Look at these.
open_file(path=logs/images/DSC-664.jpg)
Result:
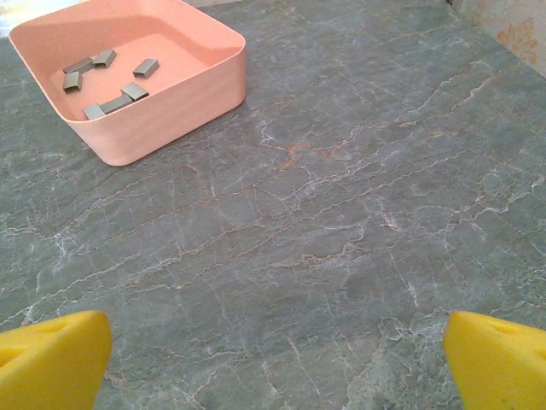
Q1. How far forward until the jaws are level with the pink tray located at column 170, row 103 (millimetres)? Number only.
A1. 150

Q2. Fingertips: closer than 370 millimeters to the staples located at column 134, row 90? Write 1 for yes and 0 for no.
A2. 1

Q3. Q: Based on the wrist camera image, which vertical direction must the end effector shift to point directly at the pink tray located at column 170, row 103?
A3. up

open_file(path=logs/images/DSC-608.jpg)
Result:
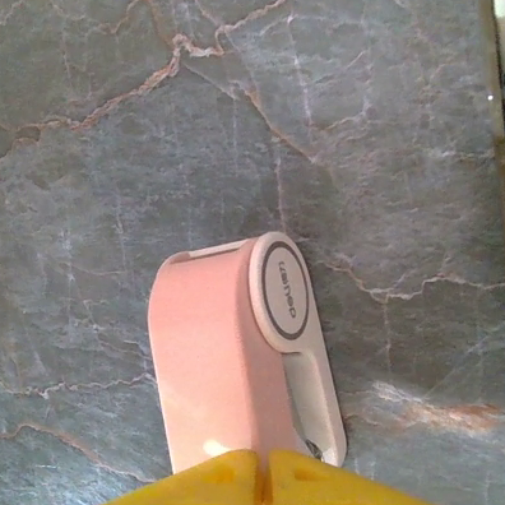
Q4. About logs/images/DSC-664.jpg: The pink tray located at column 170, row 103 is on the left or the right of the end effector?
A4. left

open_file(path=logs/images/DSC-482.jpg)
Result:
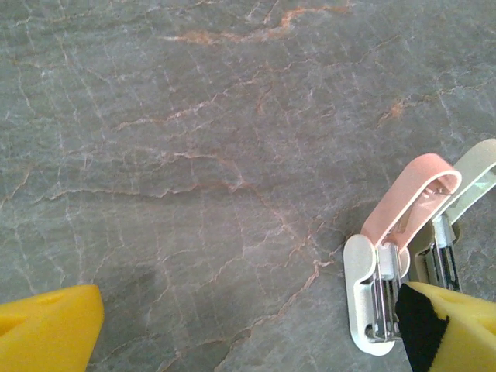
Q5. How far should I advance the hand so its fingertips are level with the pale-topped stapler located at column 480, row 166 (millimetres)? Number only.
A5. 82

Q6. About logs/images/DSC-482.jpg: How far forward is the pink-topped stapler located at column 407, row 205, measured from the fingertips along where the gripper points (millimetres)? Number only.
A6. 63

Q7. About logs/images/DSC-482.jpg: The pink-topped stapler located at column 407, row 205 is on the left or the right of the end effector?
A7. right

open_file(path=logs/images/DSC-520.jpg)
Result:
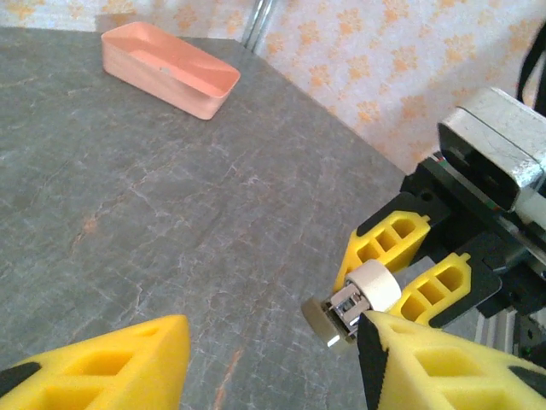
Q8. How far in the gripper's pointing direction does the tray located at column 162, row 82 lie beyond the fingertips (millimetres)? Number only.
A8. 415

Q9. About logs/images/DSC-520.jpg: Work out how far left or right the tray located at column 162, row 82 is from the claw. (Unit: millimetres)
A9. left: 153

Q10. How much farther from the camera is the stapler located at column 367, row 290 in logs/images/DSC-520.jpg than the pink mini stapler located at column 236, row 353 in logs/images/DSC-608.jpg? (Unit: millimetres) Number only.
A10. 53

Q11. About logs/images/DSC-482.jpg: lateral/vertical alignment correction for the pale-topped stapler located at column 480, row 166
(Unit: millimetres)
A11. right: 124 / up: 12

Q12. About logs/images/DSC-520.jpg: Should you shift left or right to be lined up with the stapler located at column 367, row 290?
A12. right

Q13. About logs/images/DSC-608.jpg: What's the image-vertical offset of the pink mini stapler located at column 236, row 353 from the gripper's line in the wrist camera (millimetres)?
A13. up: 21

